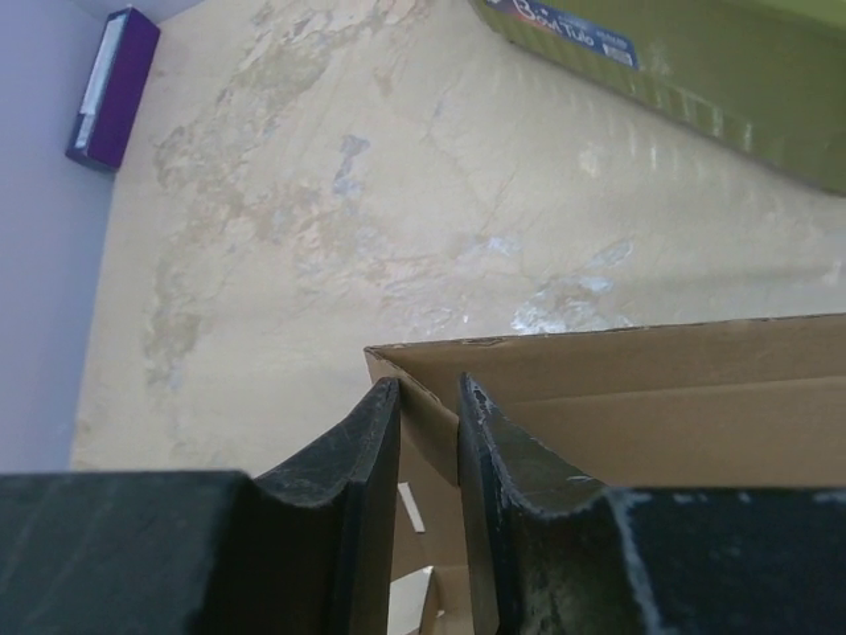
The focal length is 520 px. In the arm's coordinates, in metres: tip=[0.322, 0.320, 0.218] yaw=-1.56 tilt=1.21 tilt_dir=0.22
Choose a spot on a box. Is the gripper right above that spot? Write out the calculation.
Box: pixel (750, 72)
Spot straight below the gripper: (428, 388)
Offset right in the image ≈ 0.103 m
Offset up in the image ≈ 0.138 m
Image right, in the arm's axes = (cos(yaw), sin(yaw)) = (cos(-1.56), sin(-1.56)) = (0.011, -1.000)
Image up, in the arm's axes = (-sin(yaw), cos(yaw)) = (1.000, 0.011)
Move = offset right · image right + offset up · image up = 0.103 · (0.011, -1.000) + 0.138 · (1.000, 0.011) = (0.139, -0.101) m
Target = tip + move = (0.322, 0.320) + (0.139, -0.101) = (0.461, 0.219) m
Length of the move = √(0.139² + (-0.101)²) = 0.172 m
Lined up (within 0.02 m)? 0.172 ≥ 0.02, so no
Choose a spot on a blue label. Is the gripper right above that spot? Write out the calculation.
Blue label: pixel (606, 42)
Spot straight below the gripper: (428, 388)
Offset right in the image ≈ 0.046 m
Offset up in the image ≈ 0.197 m
Image right, in the arm's axes = (cos(yaw), sin(yaw)) = (cos(-1.56), sin(-1.56)) = (0.011, -1.000)
Image up, in the arm's axes = (-sin(yaw), cos(yaw)) = (1.000, 0.011)
Move = offset right · image right + offset up · image up = 0.046 · (0.011, -1.000) + 0.197 · (1.000, 0.011) = (0.198, -0.044) m
Target = tip + move = (0.322, 0.320) + (0.198, -0.044) = (0.520, 0.276) m
Length of the move = √(0.198² + (-0.044)²) = 0.203 m
Lined up (within 0.02 m)? 0.203 ≥ 0.02, so no
